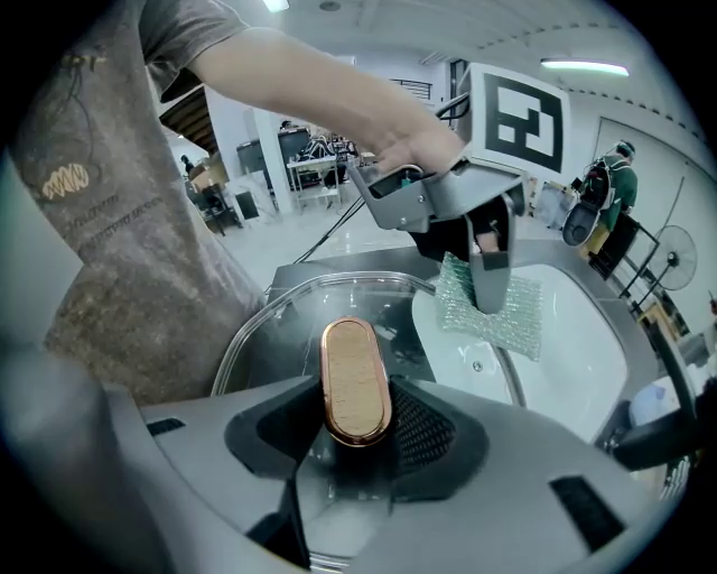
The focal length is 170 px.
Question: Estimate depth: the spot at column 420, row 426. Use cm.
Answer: 6.8

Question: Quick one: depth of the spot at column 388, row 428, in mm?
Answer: 84

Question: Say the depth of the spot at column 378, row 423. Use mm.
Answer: 84

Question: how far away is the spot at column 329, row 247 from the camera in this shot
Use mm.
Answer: 1847

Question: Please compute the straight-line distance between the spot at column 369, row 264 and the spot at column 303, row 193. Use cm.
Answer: 293.1

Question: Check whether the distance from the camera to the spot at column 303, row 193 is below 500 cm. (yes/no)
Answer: Yes.

